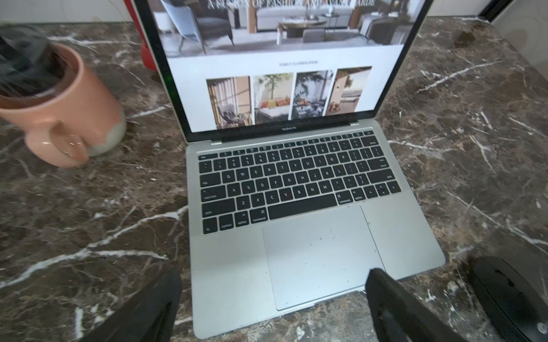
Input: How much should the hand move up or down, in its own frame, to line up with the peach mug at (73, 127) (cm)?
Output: up 3.5 centimetres
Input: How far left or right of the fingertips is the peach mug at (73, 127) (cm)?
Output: left 20.9 centimetres
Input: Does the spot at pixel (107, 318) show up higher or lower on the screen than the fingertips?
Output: lower
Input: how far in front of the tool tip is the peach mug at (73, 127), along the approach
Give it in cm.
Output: 13.7 centimetres
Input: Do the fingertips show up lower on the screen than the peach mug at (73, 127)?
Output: yes
